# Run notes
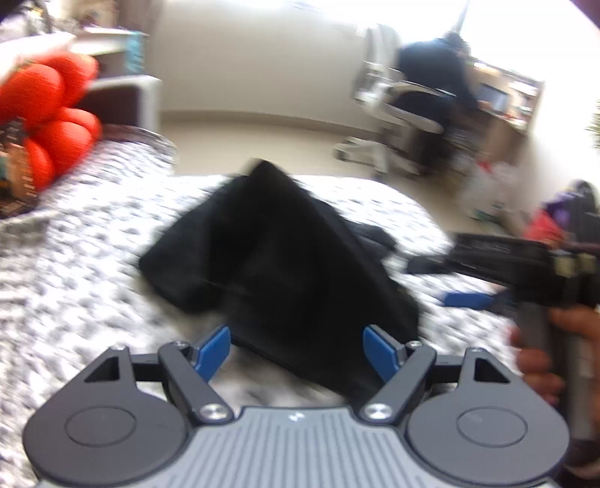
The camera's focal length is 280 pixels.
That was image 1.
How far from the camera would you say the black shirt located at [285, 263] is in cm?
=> 24 cm
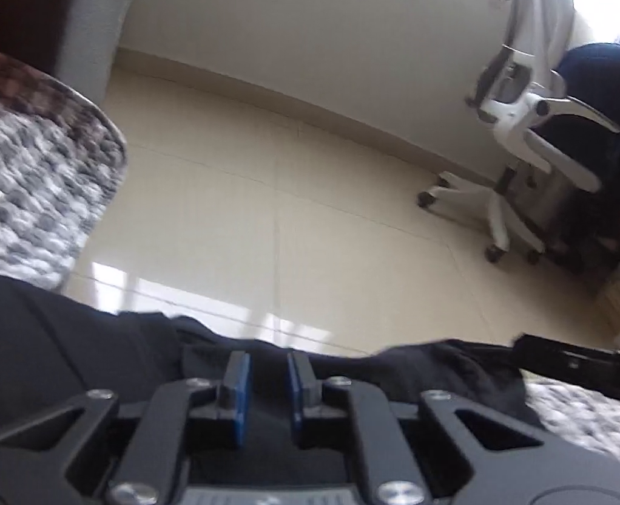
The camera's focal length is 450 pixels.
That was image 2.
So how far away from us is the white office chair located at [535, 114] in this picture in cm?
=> 127 cm
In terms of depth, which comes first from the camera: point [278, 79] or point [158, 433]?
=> point [158, 433]
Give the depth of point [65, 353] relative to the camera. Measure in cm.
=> 15 cm
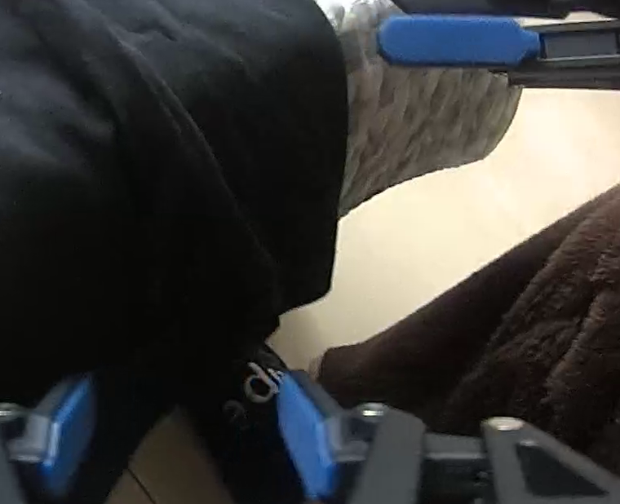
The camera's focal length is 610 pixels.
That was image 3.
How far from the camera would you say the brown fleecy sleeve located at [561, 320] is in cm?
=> 32 cm
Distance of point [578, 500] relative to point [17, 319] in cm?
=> 10 cm
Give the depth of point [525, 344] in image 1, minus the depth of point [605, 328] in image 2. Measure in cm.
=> -136 cm
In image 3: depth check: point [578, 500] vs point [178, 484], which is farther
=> point [178, 484]
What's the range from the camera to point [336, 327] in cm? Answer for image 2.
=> 91 cm
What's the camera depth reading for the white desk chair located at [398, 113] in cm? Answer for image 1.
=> 136 cm
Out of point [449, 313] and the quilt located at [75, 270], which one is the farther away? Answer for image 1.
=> point [449, 313]
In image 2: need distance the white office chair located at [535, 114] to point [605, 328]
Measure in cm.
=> 89 cm
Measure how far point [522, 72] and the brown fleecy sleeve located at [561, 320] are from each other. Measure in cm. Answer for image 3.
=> 18 cm
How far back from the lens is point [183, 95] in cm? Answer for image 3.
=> 14 cm
